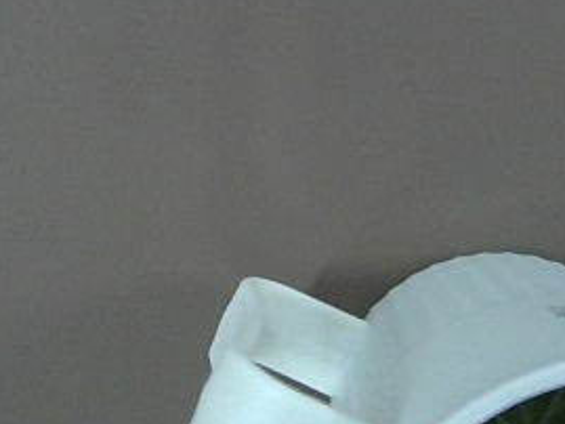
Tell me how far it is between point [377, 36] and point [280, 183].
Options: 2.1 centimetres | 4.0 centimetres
4.0 centimetres
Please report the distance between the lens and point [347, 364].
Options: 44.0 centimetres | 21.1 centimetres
21.1 centimetres
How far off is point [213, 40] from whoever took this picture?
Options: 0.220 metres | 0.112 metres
0.220 metres
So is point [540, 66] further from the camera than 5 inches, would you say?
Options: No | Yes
Yes
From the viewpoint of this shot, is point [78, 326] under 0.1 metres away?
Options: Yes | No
No
